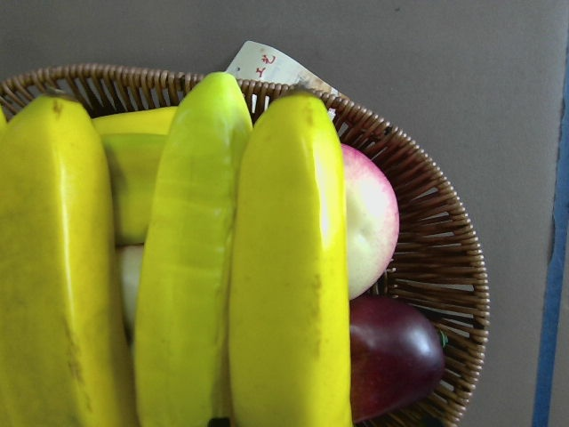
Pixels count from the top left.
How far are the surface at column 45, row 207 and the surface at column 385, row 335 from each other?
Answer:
~14.8 cm.
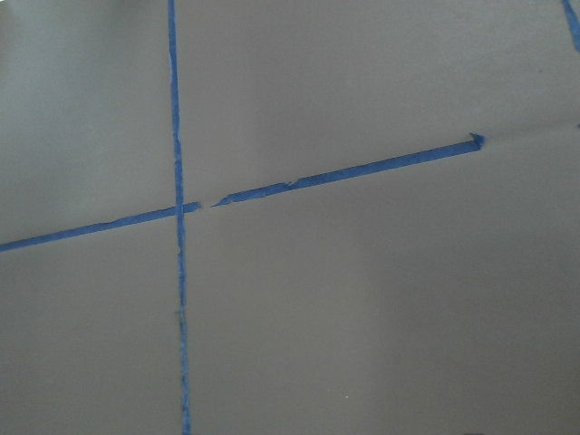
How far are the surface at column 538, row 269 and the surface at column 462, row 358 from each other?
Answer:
~9.1 cm.
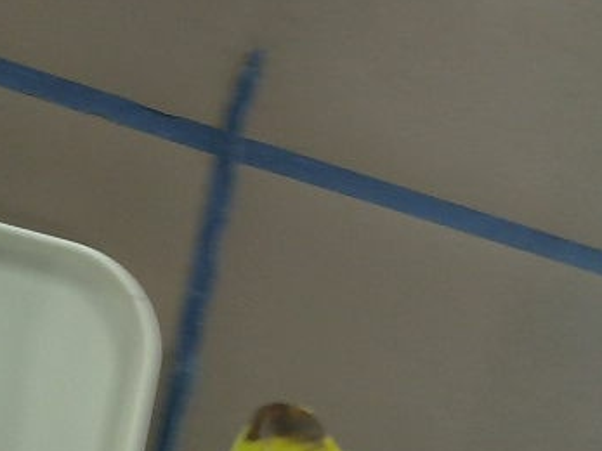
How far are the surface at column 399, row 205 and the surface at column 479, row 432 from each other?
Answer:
~8.8 cm.
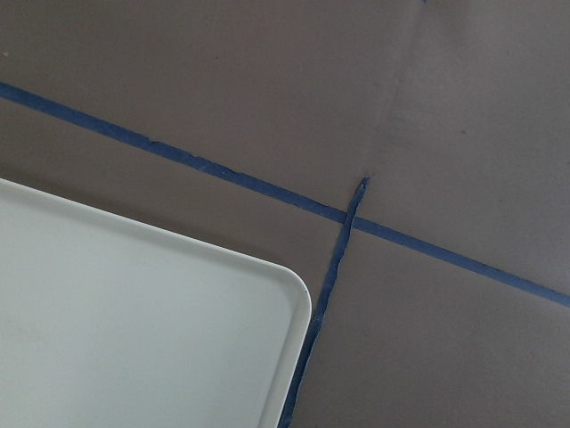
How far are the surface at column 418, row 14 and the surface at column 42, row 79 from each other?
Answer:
~30.7 cm.
